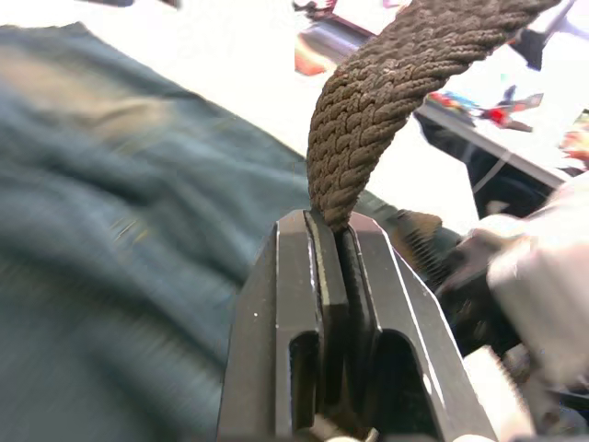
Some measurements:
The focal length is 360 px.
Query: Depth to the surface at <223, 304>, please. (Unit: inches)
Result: 7.7 in.
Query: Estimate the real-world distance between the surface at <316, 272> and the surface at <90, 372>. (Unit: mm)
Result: 132 mm.
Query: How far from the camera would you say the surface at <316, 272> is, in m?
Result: 0.066 m.
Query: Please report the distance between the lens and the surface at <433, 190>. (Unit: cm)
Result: 50.3 cm.
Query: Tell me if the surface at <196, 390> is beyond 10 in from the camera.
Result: No.
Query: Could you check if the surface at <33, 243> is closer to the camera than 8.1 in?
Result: Yes.
